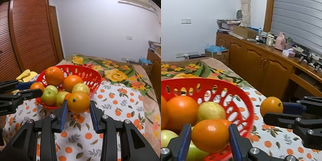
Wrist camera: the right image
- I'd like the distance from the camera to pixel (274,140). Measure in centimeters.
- approximately 28.7 centimeters
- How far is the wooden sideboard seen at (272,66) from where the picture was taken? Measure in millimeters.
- approximately 1448 millimeters
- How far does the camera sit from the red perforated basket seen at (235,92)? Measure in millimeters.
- approximately 268 millimeters
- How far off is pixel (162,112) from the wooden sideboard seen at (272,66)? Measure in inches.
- approximately 55.0 inches
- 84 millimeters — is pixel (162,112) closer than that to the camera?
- no
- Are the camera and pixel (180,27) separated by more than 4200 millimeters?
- no
